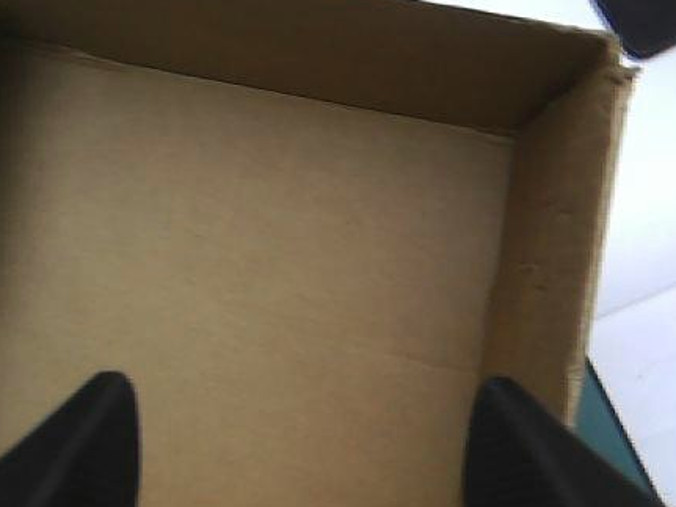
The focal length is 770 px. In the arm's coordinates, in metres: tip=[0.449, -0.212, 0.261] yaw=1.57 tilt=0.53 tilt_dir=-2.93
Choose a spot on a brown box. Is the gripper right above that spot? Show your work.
Brown box: pixel (305, 206)
Going straight down, the gripper lands at: (350, 382)
Gap right in the image ≈ -0.018 m
Gap up in the image ≈ 0.069 m
Image right, in the arm's axes = (cos(yaw), sin(yaw)) = (cos(1.57), sin(1.57)) = (0.001, 1.000)
Image up, in the arm's axes = (-sin(yaw), cos(yaw)) = (-1.000, 0.001)
Move = gap right × image right + gap up × image up = -0.018 × (0.001, 1.000) + 0.069 × (-1.000, 0.001) = (-0.069, -0.018) m
Goal = tip + move = (0.449, -0.212) + (-0.069, -0.018) = (0.380, -0.230) m
Distance to move = √((-0.069)² + (-0.018)²) = 0.071 m
Lined up (within 0.02 m)? 0.071 ≥ 0.02, so no
